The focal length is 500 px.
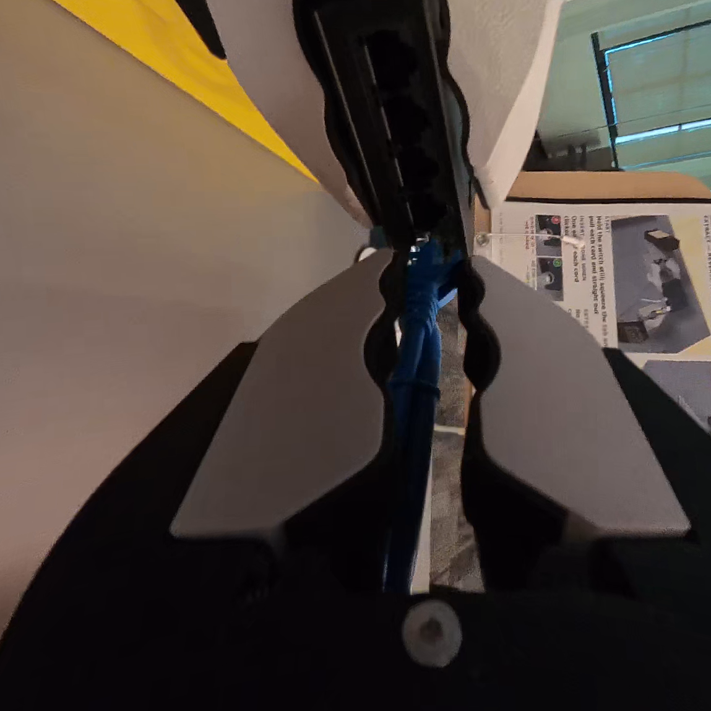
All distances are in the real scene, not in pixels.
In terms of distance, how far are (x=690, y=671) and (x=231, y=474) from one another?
0.194 feet

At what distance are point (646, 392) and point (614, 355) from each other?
0.010 meters

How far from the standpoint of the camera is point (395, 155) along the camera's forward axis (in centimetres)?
11.8

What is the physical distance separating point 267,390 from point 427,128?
0.070m

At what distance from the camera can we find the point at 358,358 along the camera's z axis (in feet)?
0.307

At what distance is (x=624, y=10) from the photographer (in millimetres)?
2679

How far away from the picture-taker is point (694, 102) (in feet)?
13.348

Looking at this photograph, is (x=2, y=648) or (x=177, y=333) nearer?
(x=2, y=648)

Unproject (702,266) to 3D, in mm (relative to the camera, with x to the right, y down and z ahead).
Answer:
(310, -80, 392)

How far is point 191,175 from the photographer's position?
1.129ft

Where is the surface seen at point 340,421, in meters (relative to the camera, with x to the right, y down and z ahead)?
(-0.001, 0.010, 0.083)

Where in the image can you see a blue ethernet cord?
[414, 341]

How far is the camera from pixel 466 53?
98 mm

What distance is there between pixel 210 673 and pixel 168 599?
1.3 cm

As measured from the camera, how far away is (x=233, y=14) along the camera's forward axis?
10.6 cm

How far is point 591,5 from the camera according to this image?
108.63 inches
